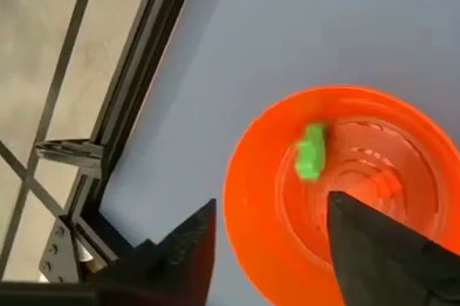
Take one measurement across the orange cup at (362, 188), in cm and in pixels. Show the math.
Real span ≈ 11.8 cm
Edges: (241, 265), (446, 136)
Span in the image = √((446 - 241)² + (265 - 136)²) = 242 px
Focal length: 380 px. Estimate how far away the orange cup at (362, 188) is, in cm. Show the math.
Depth = focal length · real span / span in the image = 380 · 11.8 / 242 = 18.5 cm
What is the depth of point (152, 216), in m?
0.30
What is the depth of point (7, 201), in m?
1.92
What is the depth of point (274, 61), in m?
0.23
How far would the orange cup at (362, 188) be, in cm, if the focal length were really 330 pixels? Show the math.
Depth = focal length · real span / span in the image = 330 · 11.8 / 242 = 16.1 cm
